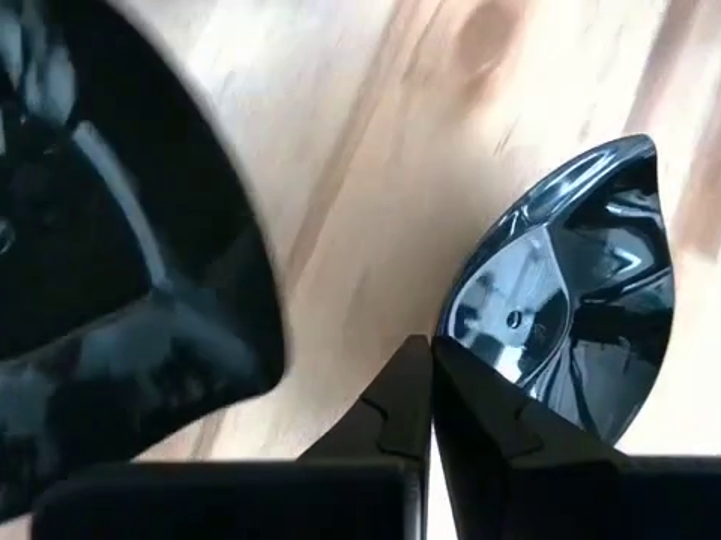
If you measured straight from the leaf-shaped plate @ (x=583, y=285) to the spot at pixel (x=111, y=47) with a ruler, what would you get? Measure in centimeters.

Close to 11.7 cm.

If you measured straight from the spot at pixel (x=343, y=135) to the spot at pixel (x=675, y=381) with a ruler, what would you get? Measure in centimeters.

Close to 18.0 cm.

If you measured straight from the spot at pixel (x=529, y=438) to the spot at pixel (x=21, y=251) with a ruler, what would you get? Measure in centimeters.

Close to 9.1 cm.

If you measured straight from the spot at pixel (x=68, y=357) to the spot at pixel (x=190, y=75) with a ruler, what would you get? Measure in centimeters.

Close to 6.4 cm.

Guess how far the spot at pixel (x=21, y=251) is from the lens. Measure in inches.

The depth is 3.6 in.

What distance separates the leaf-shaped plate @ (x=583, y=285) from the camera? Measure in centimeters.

That's 12.4 cm.

